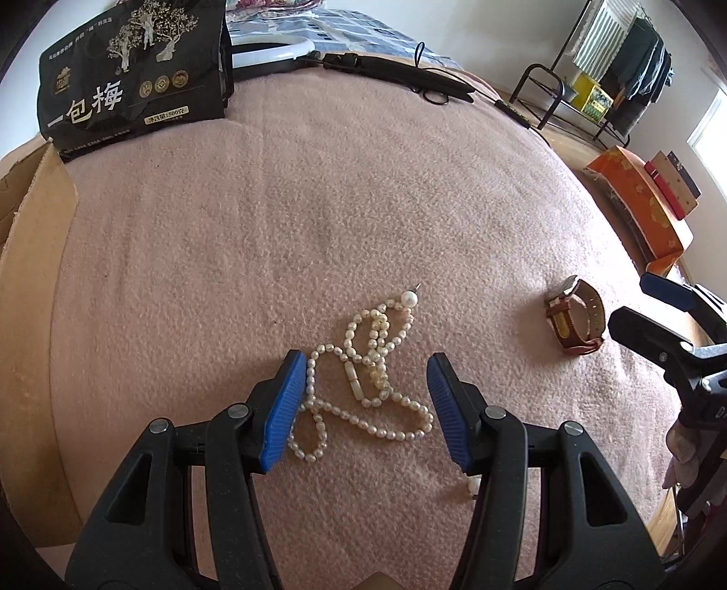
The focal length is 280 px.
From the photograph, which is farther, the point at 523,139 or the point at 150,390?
the point at 523,139

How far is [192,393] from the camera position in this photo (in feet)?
0.335

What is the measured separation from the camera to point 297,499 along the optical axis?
9.1cm

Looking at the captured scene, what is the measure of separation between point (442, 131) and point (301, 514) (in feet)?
1.061

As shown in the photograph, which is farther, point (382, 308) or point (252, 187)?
point (252, 187)

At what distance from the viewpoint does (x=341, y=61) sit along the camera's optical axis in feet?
0.910

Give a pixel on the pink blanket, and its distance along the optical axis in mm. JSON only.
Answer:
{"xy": [317, 203], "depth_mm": 166}

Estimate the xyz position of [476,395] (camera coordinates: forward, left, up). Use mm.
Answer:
(83, -37, -37)

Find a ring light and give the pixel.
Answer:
(273,51)

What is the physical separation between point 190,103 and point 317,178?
155 millimetres

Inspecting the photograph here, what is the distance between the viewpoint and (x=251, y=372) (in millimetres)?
113

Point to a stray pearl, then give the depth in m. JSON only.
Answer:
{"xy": [471, 484], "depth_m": 0.105}

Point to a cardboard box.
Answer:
(31,254)

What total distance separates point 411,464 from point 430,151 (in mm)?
234

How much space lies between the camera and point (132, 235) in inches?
5.10

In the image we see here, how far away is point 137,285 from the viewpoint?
4.61 inches

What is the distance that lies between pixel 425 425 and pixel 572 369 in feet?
0.394

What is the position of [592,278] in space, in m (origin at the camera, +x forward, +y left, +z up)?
(0.198, -0.213, 0.007)

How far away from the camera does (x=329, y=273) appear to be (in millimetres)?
145

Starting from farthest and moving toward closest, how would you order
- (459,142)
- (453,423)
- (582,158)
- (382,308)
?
(582,158) > (459,142) > (382,308) > (453,423)

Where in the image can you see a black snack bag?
(132, 76)

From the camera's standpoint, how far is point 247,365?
0.114 m

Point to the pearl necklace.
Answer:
(363, 376)
